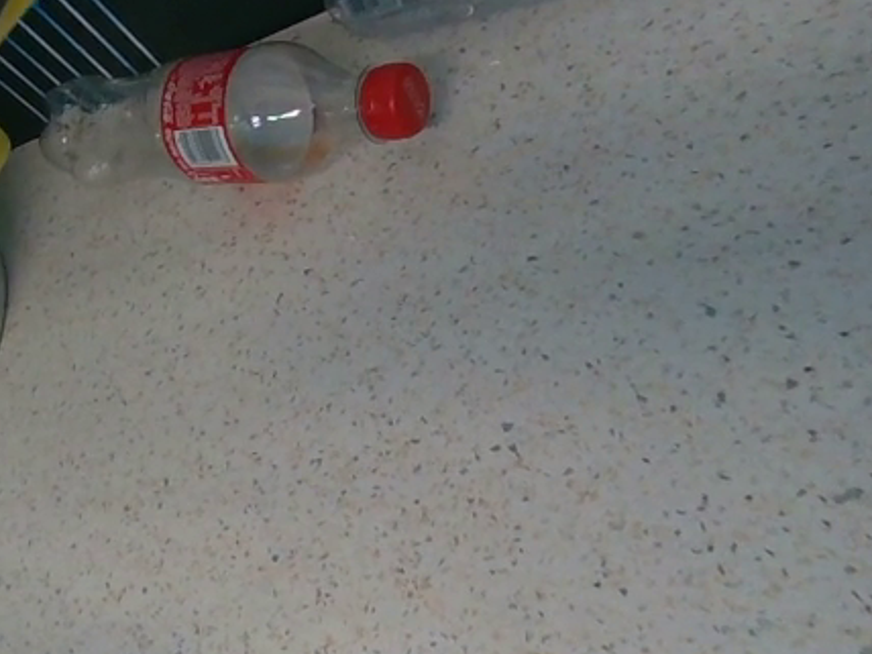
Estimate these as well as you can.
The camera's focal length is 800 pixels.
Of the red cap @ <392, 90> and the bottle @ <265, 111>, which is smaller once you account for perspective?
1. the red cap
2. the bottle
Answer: 1
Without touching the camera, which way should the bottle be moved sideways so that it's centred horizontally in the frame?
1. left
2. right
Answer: 2
